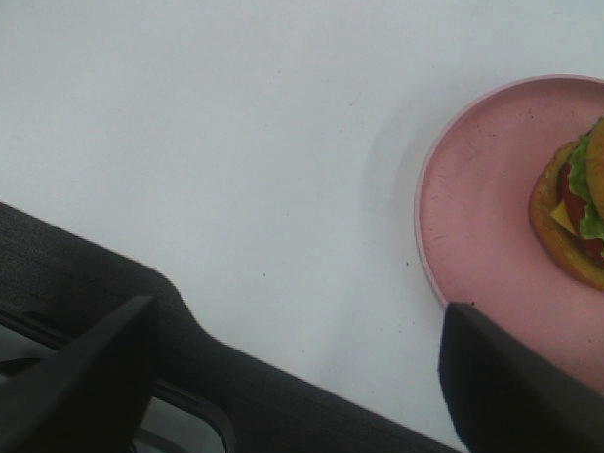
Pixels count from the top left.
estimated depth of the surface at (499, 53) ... 13.7 in
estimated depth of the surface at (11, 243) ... 36.7 in
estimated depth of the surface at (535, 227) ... 12.1 in
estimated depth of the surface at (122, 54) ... 13.5 in
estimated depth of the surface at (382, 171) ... 13.0 in
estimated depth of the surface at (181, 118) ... 13.2 in
